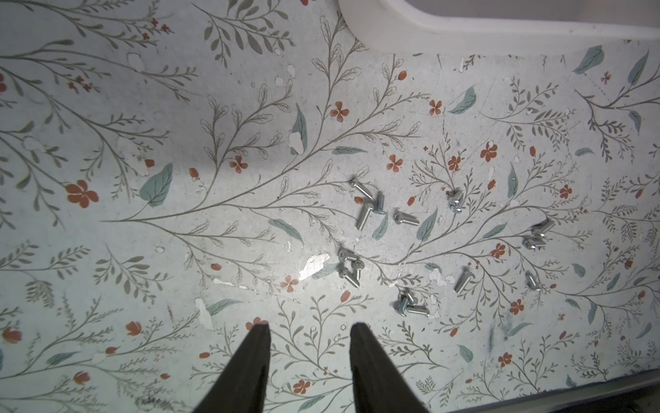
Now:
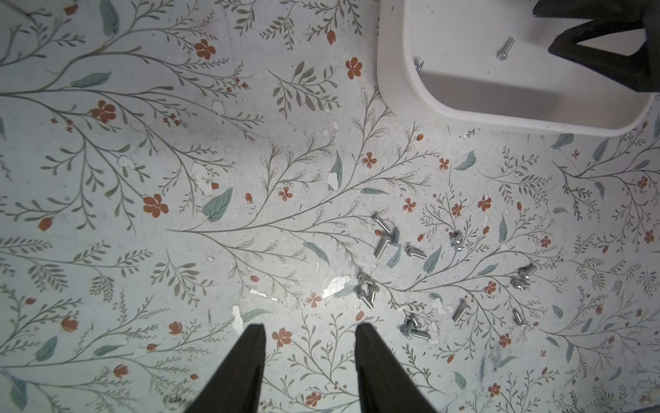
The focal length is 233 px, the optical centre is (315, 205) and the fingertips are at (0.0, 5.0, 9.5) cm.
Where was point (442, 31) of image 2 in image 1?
out of view
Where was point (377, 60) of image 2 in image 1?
out of view
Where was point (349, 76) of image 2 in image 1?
[302, 2]
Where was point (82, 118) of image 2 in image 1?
out of view
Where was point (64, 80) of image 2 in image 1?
out of view
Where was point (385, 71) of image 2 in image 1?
out of view
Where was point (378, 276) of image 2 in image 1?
[363, 250]
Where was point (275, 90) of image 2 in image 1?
[206, 31]
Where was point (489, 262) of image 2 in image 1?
[496, 222]
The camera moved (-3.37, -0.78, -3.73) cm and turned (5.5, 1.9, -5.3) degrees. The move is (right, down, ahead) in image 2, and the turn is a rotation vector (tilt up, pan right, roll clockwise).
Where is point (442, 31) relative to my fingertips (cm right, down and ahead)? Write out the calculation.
In image 1: out of view, so can't triangulate
Depth by eye ≈ 21.4 cm
Right of the camera ≈ 11.8 cm
Down from the camera ≈ -15.0 cm
Offset = (right, down, depth) − fingertips = (11.8, -15.0, 21.4) − (0.0, 5.0, 9.5) = (11.8, -20.0, 11.9) cm
If I closed now, would that point be between the fingertips? no
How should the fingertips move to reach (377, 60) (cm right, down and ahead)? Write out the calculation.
In image 1: out of view, so can't triangulate
Depth by eye ≈ 20.2 cm
Right of the camera ≈ 5.5 cm
Down from the camera ≈ -11.8 cm
Offset = (right, down, depth) − fingertips = (5.5, -11.8, 20.2) − (0.0, 5.0, 9.5) = (5.5, -16.8, 10.7) cm
If I closed now, would that point be between the fingertips? no
